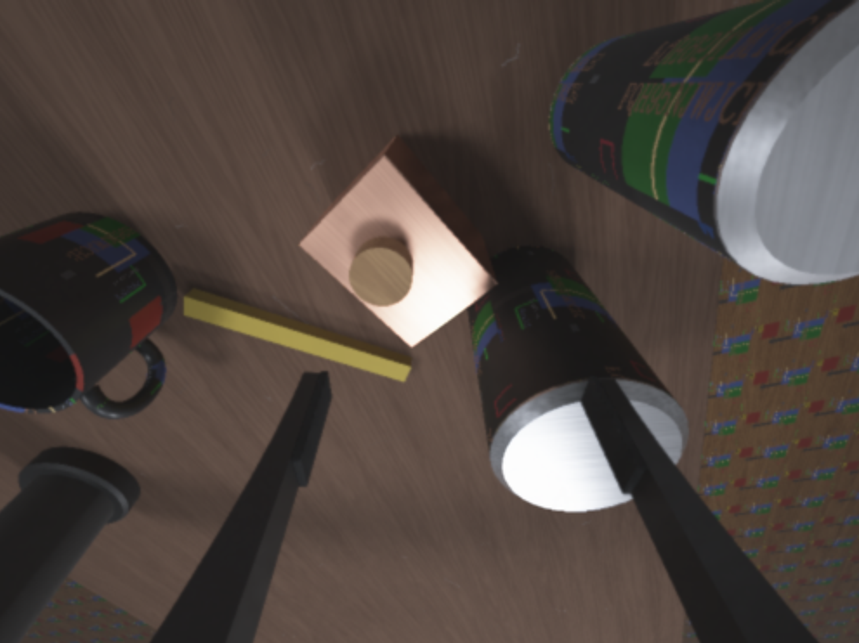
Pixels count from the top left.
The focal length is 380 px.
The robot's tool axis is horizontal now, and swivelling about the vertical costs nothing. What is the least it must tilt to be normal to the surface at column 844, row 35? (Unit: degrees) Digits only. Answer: 45
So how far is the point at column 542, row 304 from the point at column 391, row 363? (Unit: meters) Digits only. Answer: 0.12
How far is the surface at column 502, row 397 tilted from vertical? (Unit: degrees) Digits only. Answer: 0
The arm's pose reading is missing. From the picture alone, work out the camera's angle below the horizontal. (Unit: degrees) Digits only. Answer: 58
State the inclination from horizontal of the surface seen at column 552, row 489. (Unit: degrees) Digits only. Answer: 0
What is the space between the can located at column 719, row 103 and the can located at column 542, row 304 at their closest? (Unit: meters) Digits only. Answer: 0.04
